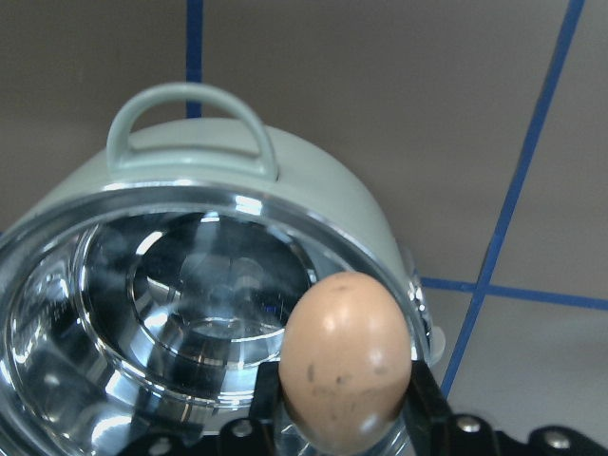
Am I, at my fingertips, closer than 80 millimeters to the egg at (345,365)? Yes.
